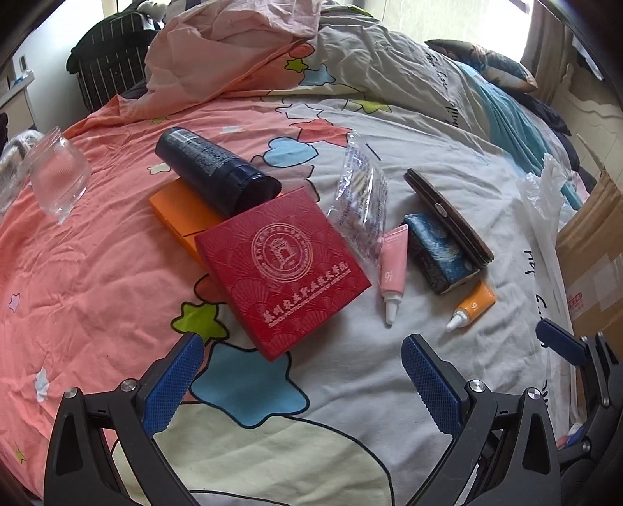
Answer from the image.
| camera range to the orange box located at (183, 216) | 16 cm |
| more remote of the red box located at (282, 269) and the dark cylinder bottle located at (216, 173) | the dark cylinder bottle |
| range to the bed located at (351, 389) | 13 cm |
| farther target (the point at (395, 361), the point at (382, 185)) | the point at (382, 185) |
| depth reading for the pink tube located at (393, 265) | 16 cm |
